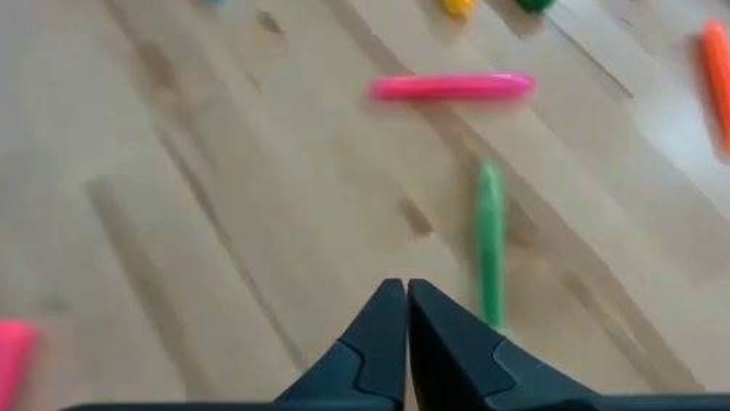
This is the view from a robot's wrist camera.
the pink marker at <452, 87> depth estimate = 26 cm
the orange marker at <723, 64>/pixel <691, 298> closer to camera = pixel <691, 298>
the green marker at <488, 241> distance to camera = 23 cm
